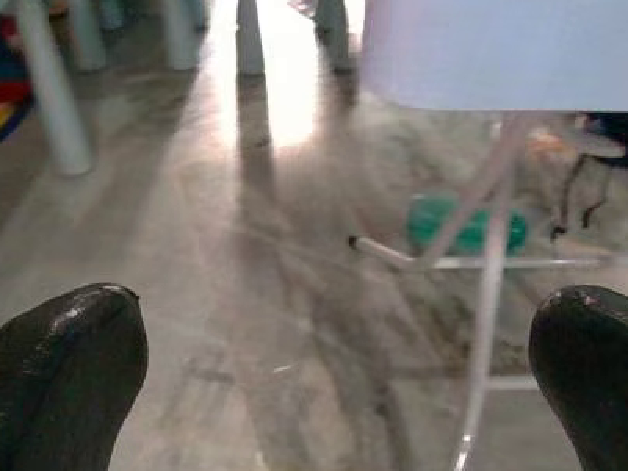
| range delta the surface at [406, 327] minus the surface at [573, 299] | 36.0 inches |
| closer: the surface at [284, 399] or the surface at [495, 273] | The surface at [495, 273] |
| estimated depth of the surface at [395, 49] | 7.4 inches |
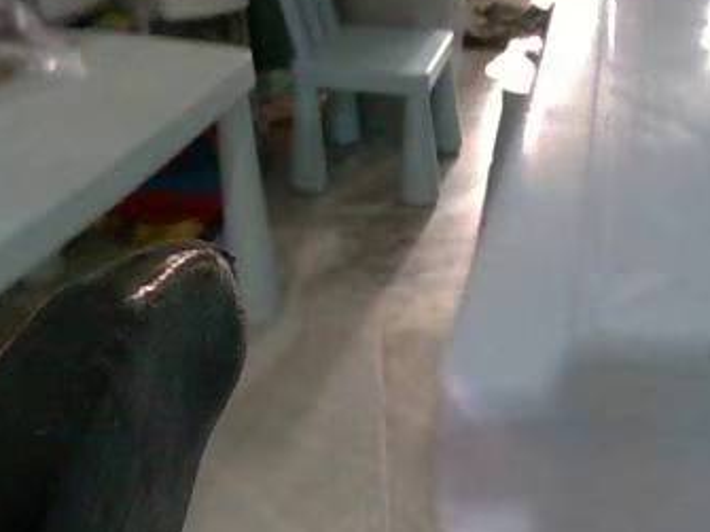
| range delta the surface at [613, 47] minus the surface at [458, 473] | 7.9 inches |
| closer: the surface at [221, 134] or the surface at [37, 123] | The surface at [37, 123] |
| estimated depth of the surface at [22, 456] | 2.6 inches |
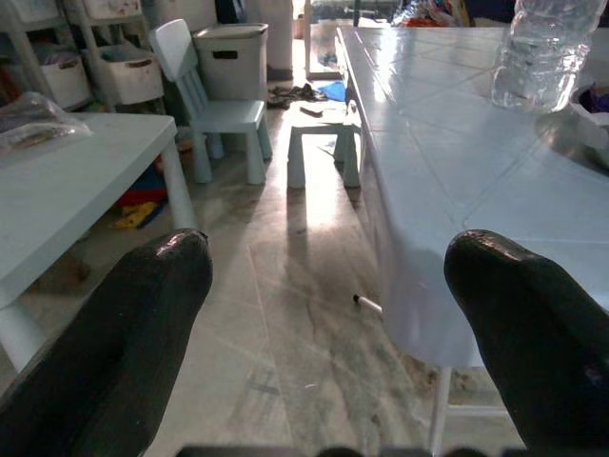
| closer: the surface at [260, 357] or the surface at [504, 313] | The surface at [504, 313] |
| estimated depth of the surface at [169, 271] | 2.9 inches |
